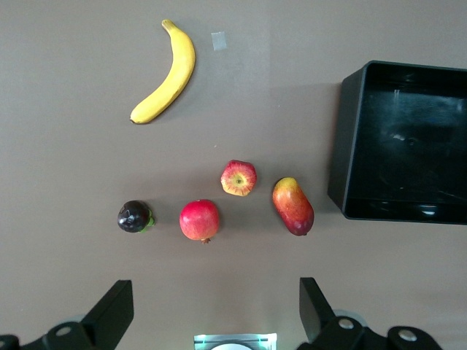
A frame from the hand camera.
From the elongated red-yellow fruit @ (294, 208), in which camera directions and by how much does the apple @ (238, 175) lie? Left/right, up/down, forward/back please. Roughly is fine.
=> left by 10 cm / up by 6 cm / back by 2 cm
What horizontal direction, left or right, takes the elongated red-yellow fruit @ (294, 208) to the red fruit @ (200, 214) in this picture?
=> left
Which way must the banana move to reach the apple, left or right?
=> right
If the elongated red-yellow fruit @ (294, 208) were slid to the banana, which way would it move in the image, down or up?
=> up
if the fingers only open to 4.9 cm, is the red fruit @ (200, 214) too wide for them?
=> yes
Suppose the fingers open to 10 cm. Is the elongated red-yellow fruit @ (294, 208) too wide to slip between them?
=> no
